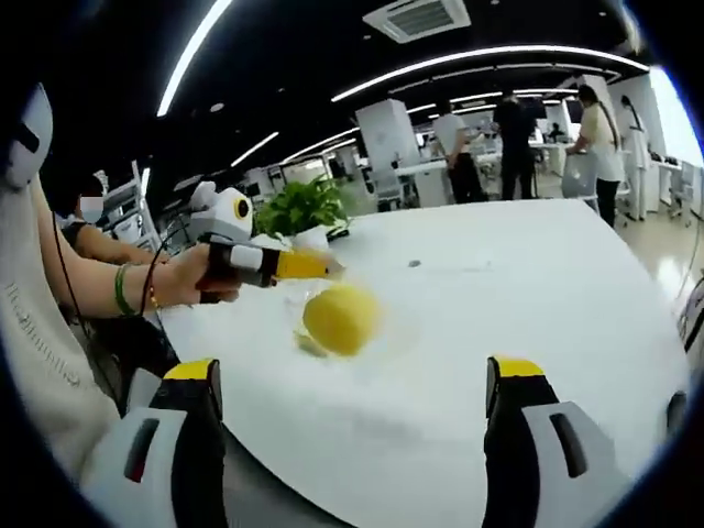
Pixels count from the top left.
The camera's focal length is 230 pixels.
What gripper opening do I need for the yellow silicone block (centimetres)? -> about 8.0 centimeters
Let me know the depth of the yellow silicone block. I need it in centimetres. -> about 22.2 centimeters
